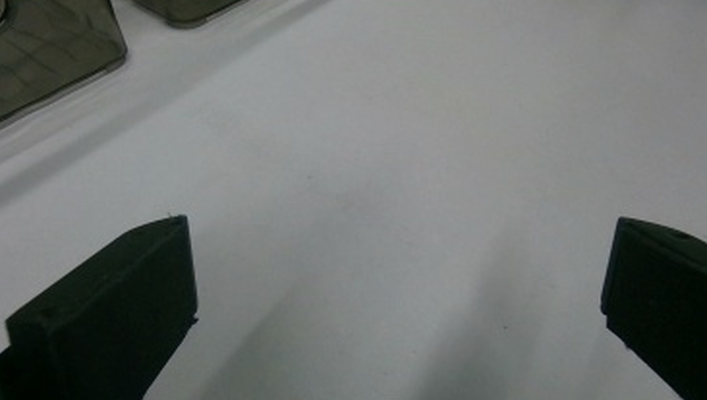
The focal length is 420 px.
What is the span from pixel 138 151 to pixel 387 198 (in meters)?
0.092

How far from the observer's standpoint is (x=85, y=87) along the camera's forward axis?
0.168 meters

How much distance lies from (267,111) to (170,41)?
63 millimetres

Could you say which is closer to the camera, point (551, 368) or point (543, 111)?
point (551, 368)

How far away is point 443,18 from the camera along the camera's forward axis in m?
0.231

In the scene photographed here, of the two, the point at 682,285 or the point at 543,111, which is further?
the point at 543,111

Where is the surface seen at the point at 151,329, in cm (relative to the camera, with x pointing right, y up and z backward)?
(-3.4, -2.2, -7.0)

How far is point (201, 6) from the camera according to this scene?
19.5cm

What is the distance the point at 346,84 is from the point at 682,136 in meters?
0.158

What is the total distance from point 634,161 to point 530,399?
0.120 metres

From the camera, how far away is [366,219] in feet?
0.477

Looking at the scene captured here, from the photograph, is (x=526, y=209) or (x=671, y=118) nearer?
(x=526, y=209)

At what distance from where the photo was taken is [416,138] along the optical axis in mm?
171

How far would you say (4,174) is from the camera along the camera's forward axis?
0.141 metres

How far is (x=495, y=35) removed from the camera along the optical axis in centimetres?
22.6

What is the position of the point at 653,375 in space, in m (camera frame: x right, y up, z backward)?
(0.090, -0.053, -0.122)

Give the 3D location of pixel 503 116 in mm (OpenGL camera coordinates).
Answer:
(67, 37, -186)

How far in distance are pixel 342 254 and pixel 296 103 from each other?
0.073 metres

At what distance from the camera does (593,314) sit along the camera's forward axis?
13.2cm

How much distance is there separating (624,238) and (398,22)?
0.179m

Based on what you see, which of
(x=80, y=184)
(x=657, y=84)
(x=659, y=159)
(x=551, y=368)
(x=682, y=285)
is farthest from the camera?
(x=657, y=84)

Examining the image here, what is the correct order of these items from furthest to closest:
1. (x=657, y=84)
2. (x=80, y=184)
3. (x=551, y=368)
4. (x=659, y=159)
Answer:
(x=657, y=84)
(x=659, y=159)
(x=80, y=184)
(x=551, y=368)

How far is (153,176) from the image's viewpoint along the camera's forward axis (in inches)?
5.77
